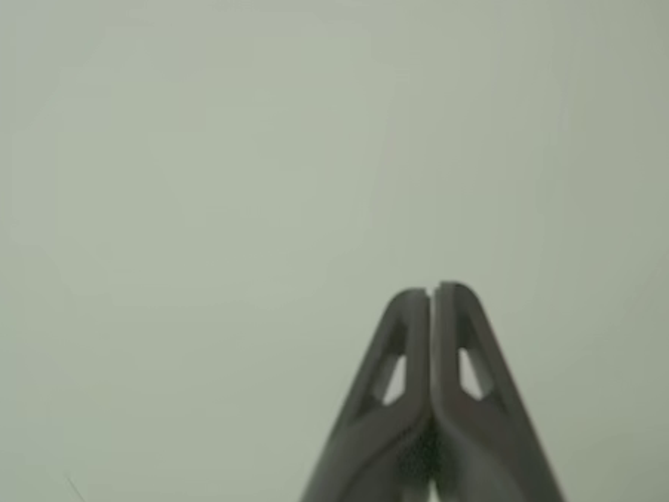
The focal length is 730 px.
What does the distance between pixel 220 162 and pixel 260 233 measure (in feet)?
0.23

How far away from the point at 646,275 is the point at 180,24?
17.51 inches

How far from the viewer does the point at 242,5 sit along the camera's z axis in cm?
51.9

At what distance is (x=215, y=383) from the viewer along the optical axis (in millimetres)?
711

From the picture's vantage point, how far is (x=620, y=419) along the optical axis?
2.438 ft

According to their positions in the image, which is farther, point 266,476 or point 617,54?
point 266,476

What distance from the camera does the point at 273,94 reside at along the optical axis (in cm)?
55.5

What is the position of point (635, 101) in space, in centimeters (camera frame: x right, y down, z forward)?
(23.4, -11.6, 55.5)

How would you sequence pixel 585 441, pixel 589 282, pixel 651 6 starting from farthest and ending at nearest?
pixel 585 441
pixel 589 282
pixel 651 6

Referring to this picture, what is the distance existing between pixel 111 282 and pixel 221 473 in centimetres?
25.6

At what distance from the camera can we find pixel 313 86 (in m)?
0.55

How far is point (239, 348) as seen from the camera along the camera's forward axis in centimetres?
68.9

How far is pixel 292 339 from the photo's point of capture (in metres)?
0.68

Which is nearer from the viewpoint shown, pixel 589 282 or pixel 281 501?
pixel 589 282

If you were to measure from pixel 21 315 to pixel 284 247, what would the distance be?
24.3cm

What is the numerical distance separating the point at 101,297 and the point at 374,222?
0.816ft

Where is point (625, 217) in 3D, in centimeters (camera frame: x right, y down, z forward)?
(24.9, -2.9, 61.1)

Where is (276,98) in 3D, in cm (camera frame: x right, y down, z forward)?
(-4.2, -11.4, 55.6)

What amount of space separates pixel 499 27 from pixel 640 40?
0.11 m

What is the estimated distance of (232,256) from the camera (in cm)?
63.2

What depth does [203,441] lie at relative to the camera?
0.76m

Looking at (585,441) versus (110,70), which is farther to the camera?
(585,441)

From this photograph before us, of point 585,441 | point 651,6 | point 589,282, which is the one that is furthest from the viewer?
point 585,441
